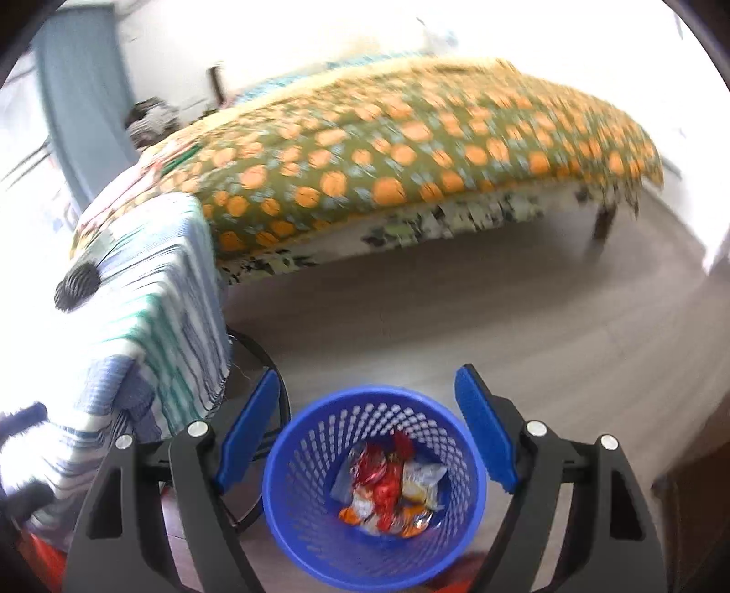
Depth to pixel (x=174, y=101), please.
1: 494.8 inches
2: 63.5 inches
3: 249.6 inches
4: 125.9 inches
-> 2
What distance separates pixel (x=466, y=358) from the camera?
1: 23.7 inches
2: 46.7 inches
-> 1
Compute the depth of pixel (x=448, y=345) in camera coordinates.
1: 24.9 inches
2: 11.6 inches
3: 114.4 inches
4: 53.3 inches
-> 1
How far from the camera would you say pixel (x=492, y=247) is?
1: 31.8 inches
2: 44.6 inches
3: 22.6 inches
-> 1
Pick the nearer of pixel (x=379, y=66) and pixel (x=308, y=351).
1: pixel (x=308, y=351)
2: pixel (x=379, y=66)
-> 1
